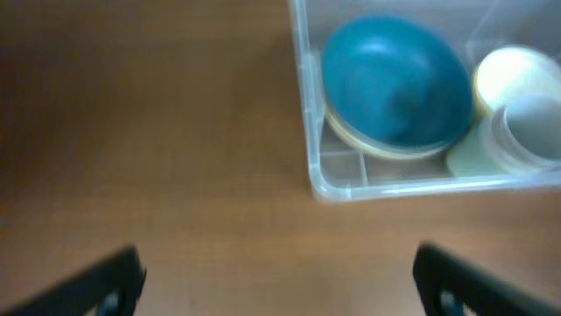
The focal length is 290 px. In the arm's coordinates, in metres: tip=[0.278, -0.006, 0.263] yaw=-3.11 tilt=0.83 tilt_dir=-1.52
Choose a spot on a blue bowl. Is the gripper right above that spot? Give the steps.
Blue bowl: at (396, 79)
Where the gripper would land: (283, 266)
Error right in the image ≈ 0.163 m
Error up in the image ≈ 0.256 m
Image right, in the arm's axes = (cos(yaw), sin(yaw)) = (cos(-3.11), sin(-3.11)) = (-1.000, -0.032)
Image up, in the arm's axes = (-sin(yaw), cos(yaw)) = (0.032, -1.000)
Move = error right × image right + error up × image up = 0.163 × (-1.000, -0.032) + 0.256 × (0.032, -1.000) = (-0.155, -0.261) m
Goal = tip + move = (0.278, -0.006) + (-0.155, -0.261) = (0.123, -0.267) m
Distance to move = √((-0.155)² + (-0.261)²) = 0.304 m
Lined up (within 0.02 m)? 0.304 ≥ 0.02, so no
